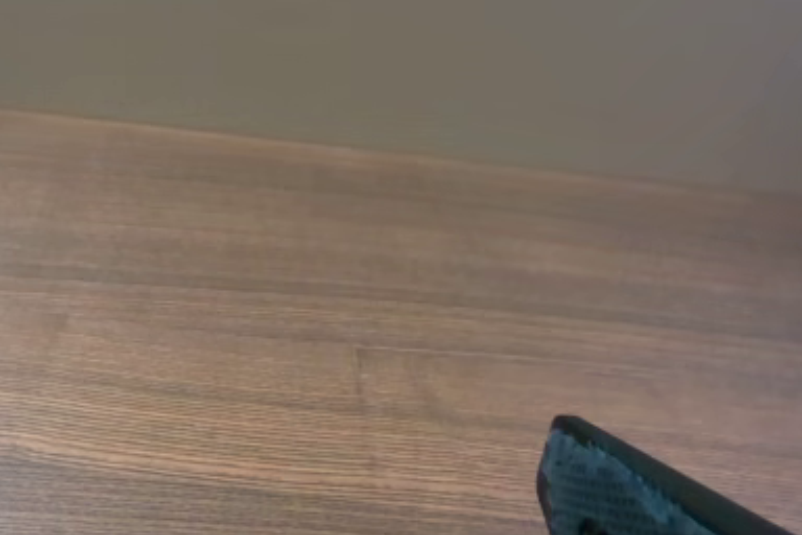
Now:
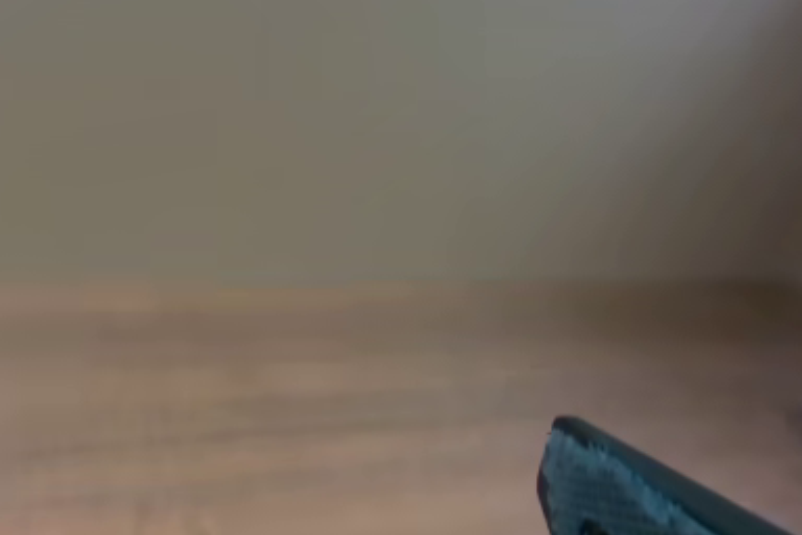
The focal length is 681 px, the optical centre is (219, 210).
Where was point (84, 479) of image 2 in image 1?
[299, 316]
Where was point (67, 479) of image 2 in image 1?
[282, 313]
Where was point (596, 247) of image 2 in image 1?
out of view
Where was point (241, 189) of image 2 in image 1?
[489, 47]
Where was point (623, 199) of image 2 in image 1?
out of view
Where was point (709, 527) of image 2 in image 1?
on the gripper
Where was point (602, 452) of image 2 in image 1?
on the gripper
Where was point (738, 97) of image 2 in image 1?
out of view
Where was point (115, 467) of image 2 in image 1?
[333, 310]
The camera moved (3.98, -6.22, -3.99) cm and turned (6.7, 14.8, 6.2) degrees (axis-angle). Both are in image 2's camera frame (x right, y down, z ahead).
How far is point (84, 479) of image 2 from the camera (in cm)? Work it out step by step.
In image 1: (299, 316)
Lens distortion: small
Without the rotation = (299, 316) rotated by (-6.7, -14.8, -6.2) degrees = (138, 400)
Parallax in y = 400 - 479 = -79 px
Pixels from centre = 400 - 210 = 190 px
Depth = (focal length × move down - pixels from centre × move ahead) / parallax = (681 × (-6.22) - 190 × (-3.99)) / (-79) = (-4235.82 - (-758.1)) / (-79) = -3477.72 / (-79) = 44.0 cm
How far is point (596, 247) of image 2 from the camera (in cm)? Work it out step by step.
In image 1: out of view, so can't triangulate
Depth ≈ 79.4 cm
